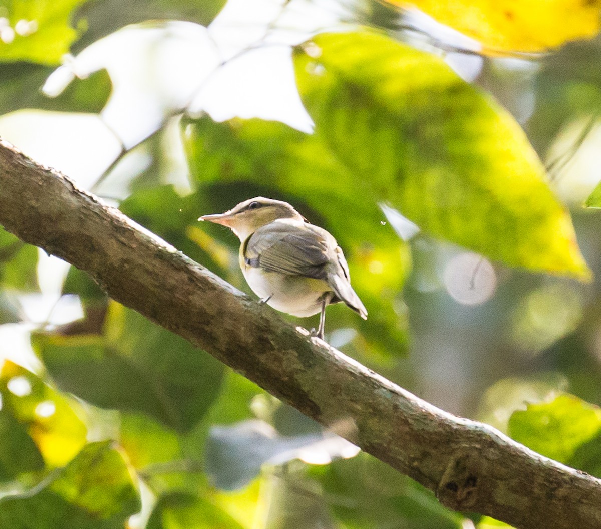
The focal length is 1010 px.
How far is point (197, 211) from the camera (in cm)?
46.8
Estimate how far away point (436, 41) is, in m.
0.467
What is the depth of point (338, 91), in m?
0.457
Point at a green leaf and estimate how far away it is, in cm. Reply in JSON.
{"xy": [433, 151], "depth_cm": 44.9}
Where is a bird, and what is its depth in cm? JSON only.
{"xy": [289, 259], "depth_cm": 44.7}
